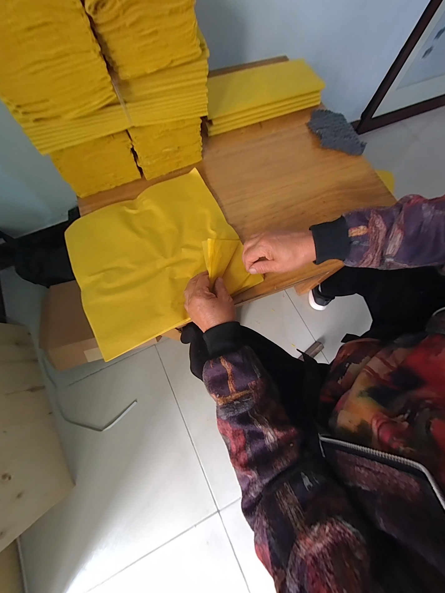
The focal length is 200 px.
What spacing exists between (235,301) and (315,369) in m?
0.220

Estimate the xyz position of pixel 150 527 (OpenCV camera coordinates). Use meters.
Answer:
(-0.235, 0.754, 0.645)

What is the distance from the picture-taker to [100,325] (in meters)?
0.350

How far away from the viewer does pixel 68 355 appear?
66.7cm

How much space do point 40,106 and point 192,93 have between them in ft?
0.799

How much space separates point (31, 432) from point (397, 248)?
41.81 inches

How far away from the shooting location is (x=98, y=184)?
1.402ft

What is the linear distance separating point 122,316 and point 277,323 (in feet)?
2.107

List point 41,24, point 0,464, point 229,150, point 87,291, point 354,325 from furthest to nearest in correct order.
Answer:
point 354,325
point 0,464
point 229,150
point 87,291
point 41,24

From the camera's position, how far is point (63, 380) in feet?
2.491

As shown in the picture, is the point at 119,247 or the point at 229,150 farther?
the point at 229,150

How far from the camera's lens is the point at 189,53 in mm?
305

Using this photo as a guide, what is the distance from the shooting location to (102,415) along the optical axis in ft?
2.404

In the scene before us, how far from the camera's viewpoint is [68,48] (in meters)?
0.250

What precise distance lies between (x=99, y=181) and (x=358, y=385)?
585 mm

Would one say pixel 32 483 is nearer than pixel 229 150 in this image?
No

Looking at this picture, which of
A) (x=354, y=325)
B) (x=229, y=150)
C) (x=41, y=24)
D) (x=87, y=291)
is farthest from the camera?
(x=354, y=325)

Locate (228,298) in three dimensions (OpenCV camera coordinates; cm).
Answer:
(1.0, 0.4, 32.3)

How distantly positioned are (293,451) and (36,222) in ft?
3.556

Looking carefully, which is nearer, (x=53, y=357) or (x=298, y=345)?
(x=53, y=357)

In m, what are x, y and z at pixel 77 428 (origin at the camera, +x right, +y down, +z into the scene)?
(-0.519, 0.473, 0.708)

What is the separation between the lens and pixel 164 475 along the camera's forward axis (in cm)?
67.9

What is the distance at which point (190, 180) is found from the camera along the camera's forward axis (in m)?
0.437
